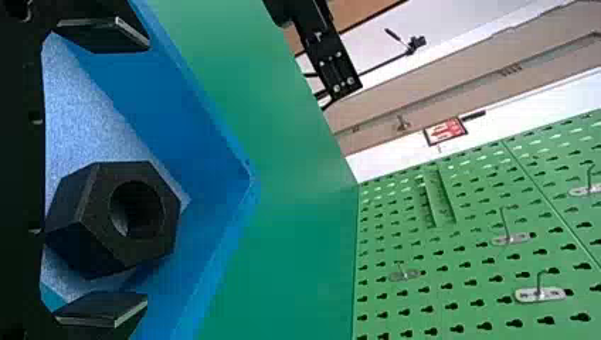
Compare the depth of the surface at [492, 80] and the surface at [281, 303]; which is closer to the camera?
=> The surface at [281, 303].
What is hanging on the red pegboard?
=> The pegboard is green, with metal hooks on it.
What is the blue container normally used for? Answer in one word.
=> Storage
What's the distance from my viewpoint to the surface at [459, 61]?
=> 1.964m.
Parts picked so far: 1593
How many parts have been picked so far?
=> 1593 parts
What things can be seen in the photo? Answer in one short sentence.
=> There is a black hexagonal nut, a blue bin, gripper fingers, a green surface, a green pegboard with metal hooks, and a red and white sign.
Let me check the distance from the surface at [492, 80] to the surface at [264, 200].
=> 1.614m.
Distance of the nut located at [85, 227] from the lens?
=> 0.209m.
